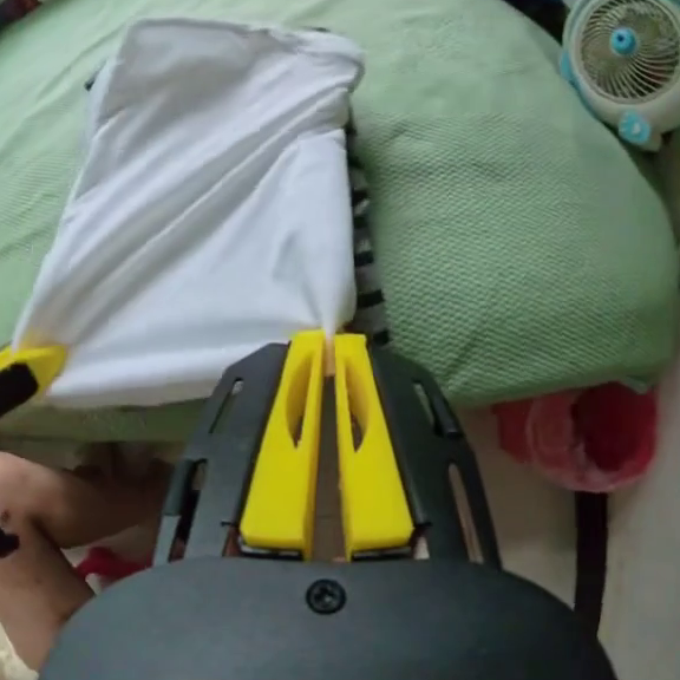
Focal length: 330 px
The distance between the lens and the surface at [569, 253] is 31 cm.
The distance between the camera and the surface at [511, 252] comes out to 31 cm.
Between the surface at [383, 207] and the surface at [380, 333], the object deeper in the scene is the surface at [383, 207].
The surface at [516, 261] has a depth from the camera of 31 cm.
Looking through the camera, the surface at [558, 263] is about 31 cm away.
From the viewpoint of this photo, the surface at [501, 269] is 31 cm away.
